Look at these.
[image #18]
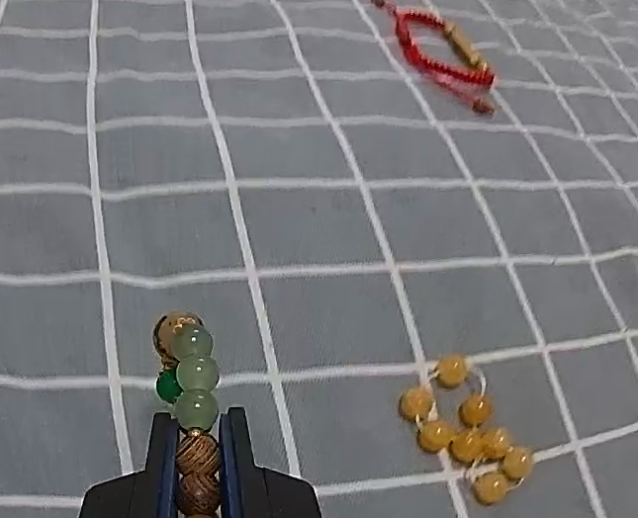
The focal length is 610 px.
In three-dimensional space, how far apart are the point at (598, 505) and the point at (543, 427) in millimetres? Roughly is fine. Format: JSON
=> {"answer_mm": 35}
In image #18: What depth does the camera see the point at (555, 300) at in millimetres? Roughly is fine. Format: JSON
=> {"answer_mm": 229}
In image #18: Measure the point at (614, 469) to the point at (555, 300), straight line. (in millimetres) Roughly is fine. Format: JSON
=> {"answer_mm": 70}
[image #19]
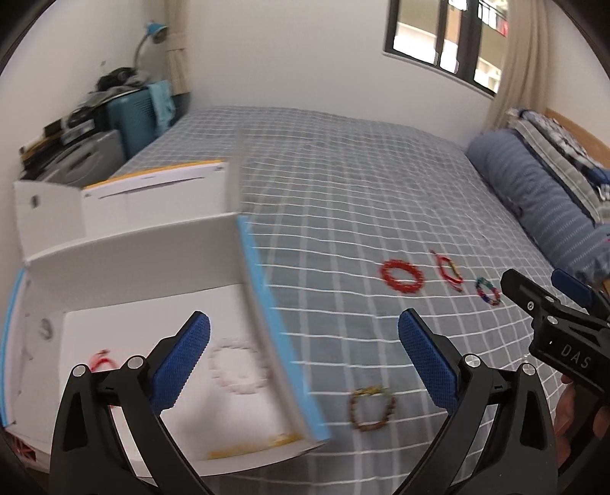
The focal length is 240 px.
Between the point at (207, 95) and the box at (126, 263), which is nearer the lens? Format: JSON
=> {"answer": "box at (126, 263)"}
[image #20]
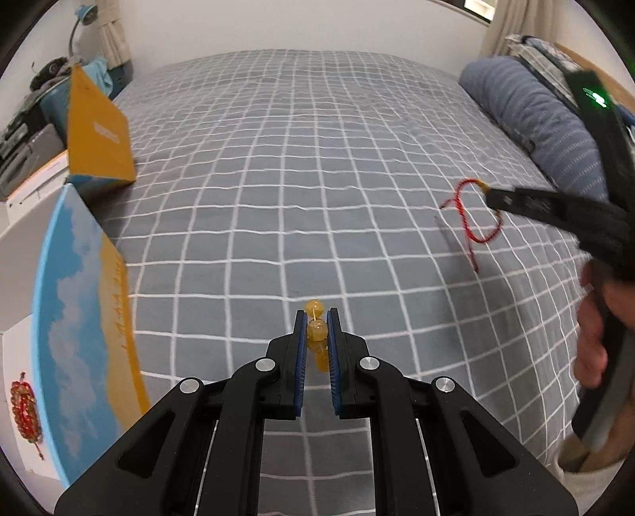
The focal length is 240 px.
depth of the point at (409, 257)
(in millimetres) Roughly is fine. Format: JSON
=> {"answer_mm": 232}
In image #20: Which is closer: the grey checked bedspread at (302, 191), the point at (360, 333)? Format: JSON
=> {"answer": "point at (360, 333)"}
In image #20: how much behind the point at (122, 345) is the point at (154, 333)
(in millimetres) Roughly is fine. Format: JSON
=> {"answer_mm": 27}
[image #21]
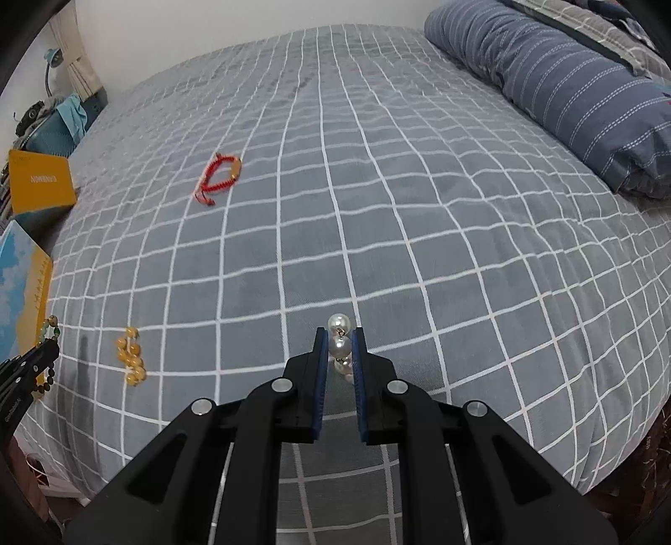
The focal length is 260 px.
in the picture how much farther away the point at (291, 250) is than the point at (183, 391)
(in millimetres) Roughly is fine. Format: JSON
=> {"answer_mm": 54}
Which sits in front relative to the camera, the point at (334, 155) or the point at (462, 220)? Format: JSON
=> {"answer": "point at (462, 220)"}
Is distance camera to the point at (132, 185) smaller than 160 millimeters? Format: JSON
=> {"answer": false}
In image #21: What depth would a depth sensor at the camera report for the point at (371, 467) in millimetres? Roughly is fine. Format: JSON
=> {"answer_mm": 117}
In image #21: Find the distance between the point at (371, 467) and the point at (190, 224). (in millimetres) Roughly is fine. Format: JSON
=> {"answer_mm": 250}
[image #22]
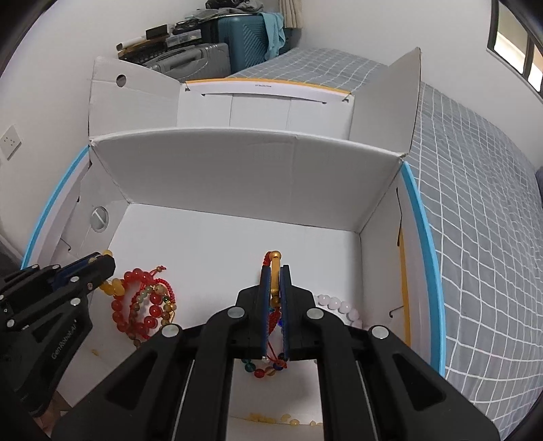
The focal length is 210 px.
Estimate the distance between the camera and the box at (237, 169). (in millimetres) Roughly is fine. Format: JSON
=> {"answer_mm": 187}
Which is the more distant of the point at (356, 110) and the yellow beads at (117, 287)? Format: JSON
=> {"answer": "point at (356, 110)"}
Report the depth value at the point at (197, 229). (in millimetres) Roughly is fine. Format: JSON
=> {"answer_mm": 240}
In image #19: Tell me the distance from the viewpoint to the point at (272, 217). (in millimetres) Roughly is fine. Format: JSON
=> {"answer_mm": 457}
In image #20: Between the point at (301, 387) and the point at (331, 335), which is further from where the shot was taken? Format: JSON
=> {"answer": "point at (331, 335)"}
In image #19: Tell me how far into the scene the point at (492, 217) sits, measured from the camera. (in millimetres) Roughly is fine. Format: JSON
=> {"answer_mm": 610}
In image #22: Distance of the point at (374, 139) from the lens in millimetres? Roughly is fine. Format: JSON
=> {"answer_mm": 221}
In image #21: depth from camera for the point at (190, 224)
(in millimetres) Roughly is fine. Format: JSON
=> {"answer_mm": 217}
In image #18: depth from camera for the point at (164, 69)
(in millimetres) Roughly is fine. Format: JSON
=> {"answer_mm": 262}
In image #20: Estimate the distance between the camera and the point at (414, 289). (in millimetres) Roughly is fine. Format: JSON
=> {"answer_mm": 211}
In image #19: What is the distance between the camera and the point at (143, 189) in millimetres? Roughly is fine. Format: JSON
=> {"answer_mm": 384}
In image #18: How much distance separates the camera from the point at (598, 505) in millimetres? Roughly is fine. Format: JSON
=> {"answer_mm": 181}
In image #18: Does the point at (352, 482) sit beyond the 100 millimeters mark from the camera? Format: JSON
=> {"answer": true}
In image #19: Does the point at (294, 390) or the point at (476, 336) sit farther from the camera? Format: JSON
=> {"answer": "point at (476, 336)"}
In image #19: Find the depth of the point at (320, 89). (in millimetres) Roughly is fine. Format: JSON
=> {"answer_mm": 955}
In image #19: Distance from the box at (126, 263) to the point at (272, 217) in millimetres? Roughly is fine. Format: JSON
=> {"answer_mm": 290}
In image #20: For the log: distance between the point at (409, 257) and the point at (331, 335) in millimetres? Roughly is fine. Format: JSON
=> {"answer_mm": 163}
